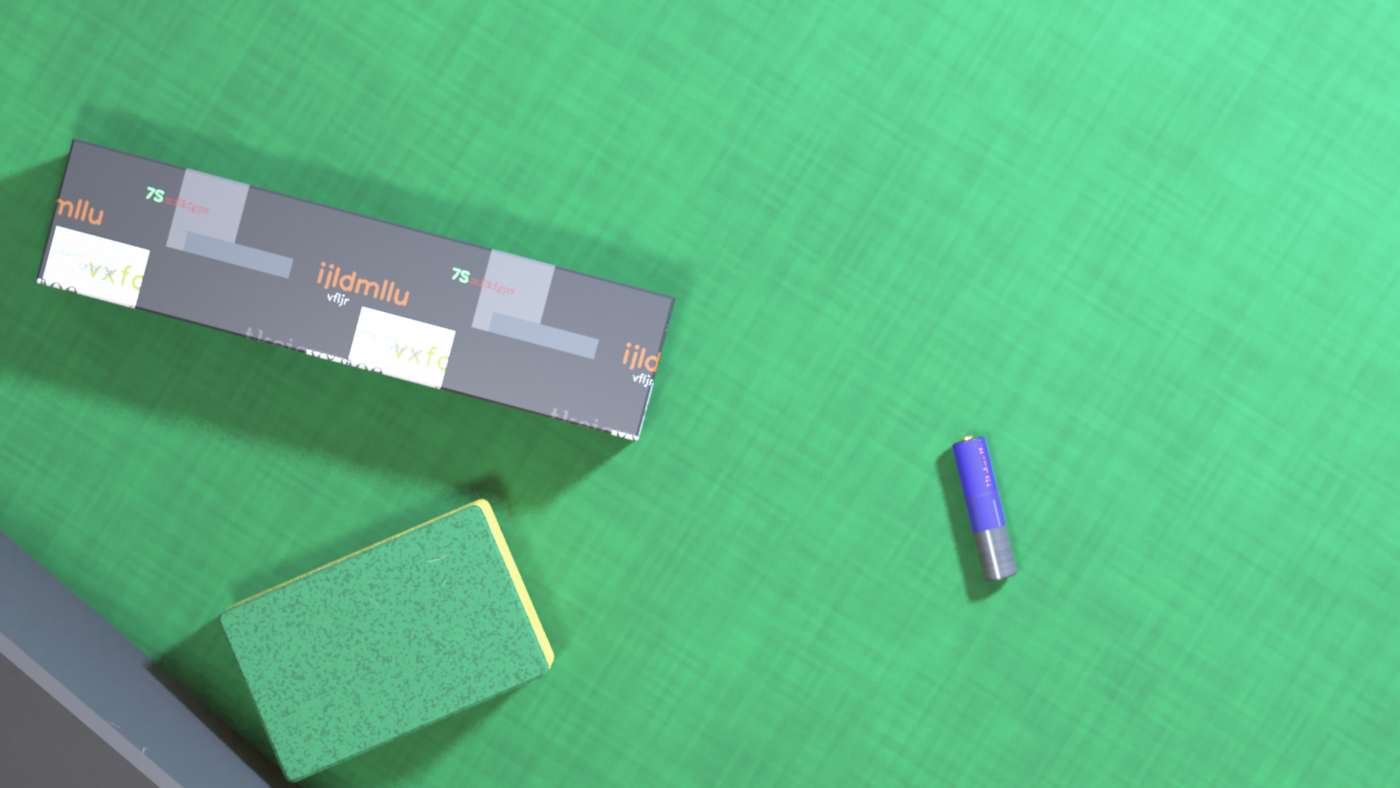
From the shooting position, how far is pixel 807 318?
1037mm

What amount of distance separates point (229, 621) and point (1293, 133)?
0.361 meters

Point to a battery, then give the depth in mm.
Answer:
[984, 508], 1028 mm

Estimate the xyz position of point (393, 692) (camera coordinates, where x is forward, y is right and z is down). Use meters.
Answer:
(0.999, -0.092, 0.090)

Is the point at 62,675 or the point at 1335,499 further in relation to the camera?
the point at 1335,499

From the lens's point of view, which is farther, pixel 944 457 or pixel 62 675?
pixel 944 457

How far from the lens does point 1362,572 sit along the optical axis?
1039mm

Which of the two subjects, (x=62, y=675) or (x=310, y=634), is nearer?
(x=62, y=675)

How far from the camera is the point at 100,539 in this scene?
1038 mm

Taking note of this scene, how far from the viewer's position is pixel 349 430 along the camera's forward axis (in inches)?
40.85

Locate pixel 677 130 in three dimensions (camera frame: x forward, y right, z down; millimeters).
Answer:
(1036, -7, -82)

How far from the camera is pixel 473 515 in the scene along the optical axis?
999 millimetres

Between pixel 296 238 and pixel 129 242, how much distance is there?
0.165 feet

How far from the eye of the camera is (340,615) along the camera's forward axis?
999 mm

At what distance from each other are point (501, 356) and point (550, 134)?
78mm

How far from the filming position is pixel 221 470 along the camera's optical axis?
103.8 cm

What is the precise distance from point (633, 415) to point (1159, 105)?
19.3cm

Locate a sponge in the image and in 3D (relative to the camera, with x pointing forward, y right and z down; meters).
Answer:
(386, 640), at (0.999, -0.094, 0.074)

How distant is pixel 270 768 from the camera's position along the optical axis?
40.48 inches
